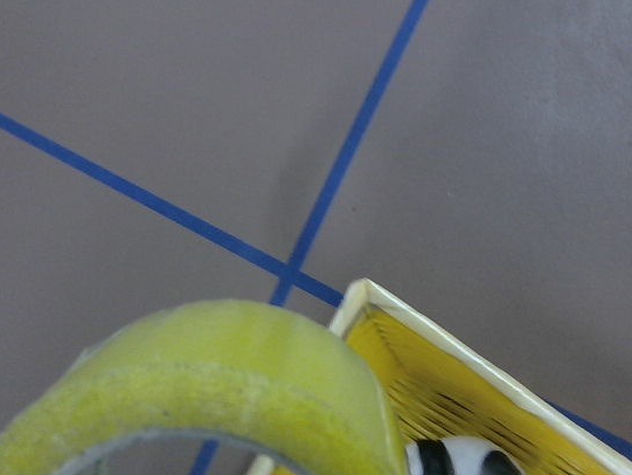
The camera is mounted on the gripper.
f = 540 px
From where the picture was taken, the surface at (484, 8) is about 34.4 centimetres away.
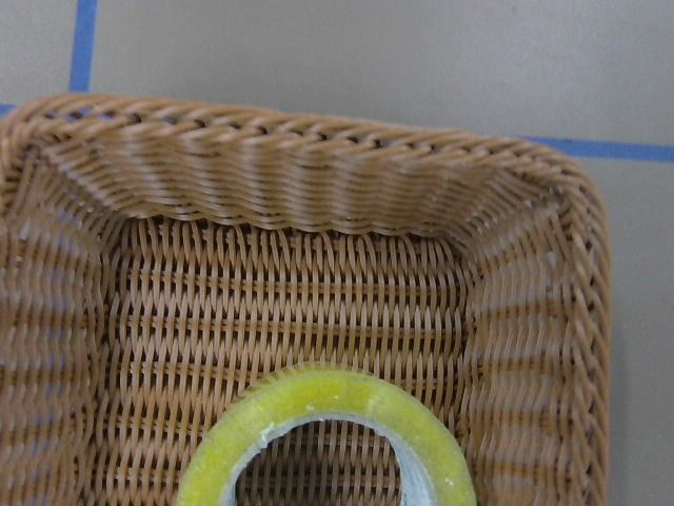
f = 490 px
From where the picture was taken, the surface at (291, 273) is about 24.0 centimetres away.
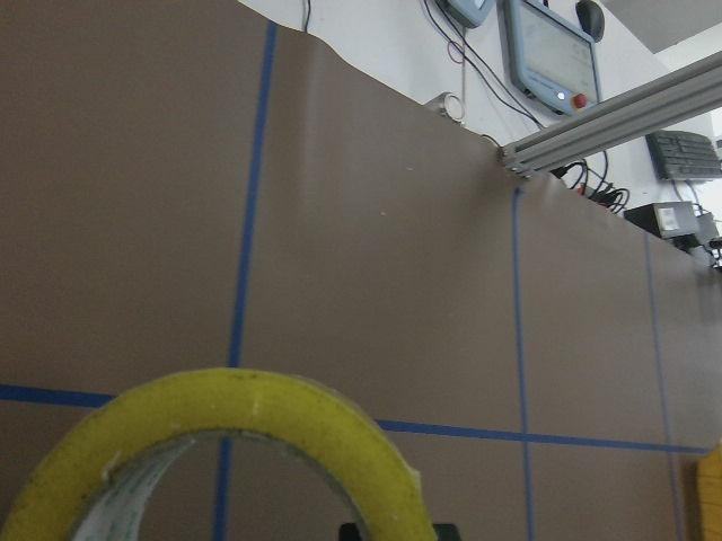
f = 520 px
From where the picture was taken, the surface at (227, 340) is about 48.7 centimetres away.
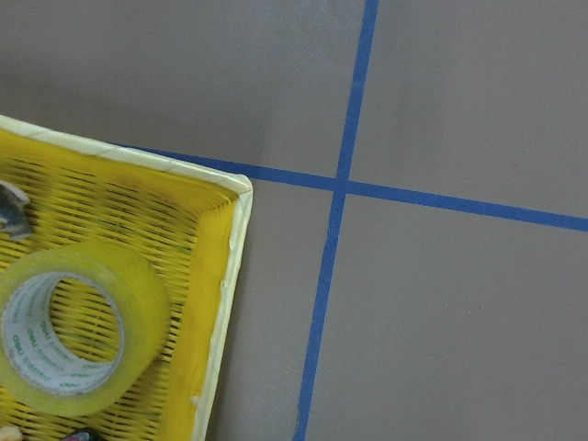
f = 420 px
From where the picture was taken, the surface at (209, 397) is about 26.5 centimetres away.
